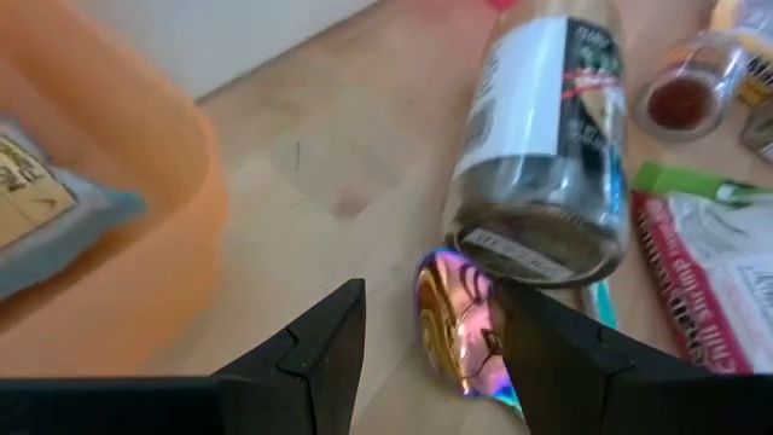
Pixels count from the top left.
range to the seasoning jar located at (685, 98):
19.6 centimetres
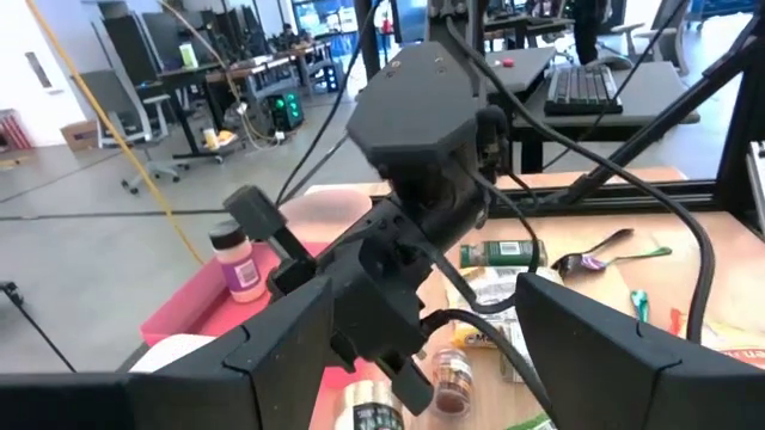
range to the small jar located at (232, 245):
50.8 centimetres
